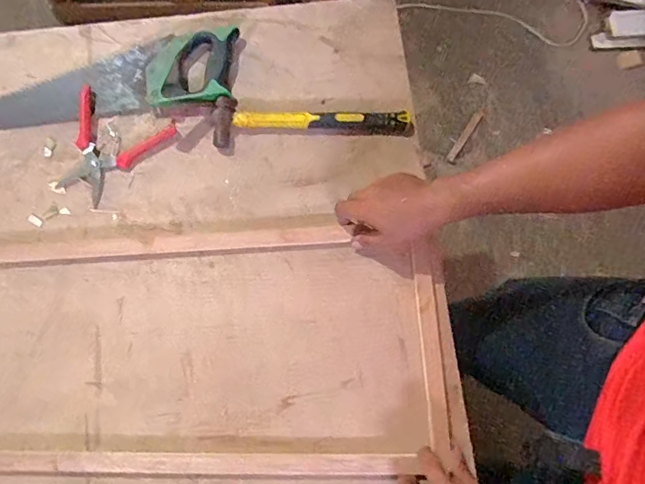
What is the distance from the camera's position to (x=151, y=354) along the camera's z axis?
61.5 cm

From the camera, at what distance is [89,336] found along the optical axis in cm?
62.0

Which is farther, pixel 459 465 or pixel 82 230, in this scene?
pixel 82 230

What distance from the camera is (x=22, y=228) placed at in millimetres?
648

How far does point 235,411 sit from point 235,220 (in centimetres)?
25.8

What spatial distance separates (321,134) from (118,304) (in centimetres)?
37.7

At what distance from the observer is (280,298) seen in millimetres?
649

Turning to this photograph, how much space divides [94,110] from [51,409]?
16.83 inches

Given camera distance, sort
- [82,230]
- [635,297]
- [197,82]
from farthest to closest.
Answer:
[197,82]
[82,230]
[635,297]

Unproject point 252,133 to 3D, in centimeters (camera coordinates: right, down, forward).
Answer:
(-10.4, -16.1, 69.2)

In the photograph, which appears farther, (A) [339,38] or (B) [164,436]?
(A) [339,38]

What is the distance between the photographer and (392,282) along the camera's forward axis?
2.141ft

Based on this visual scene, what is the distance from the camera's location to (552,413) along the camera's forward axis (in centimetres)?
59.0

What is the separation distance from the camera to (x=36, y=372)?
1.996ft

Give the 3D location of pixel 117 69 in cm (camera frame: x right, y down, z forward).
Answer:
(-31.2, -26.2, 70.0)

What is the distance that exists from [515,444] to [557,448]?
0.046 meters

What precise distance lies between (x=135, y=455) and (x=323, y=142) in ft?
1.627

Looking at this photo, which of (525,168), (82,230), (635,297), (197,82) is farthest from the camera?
(197,82)

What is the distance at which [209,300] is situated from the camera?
0.640m

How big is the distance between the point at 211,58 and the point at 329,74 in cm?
18.3

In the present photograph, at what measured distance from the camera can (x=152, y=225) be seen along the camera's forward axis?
0.661 metres

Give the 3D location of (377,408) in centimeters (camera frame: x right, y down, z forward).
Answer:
(7.2, 22.0, 62.4)

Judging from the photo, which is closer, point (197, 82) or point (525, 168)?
point (525, 168)
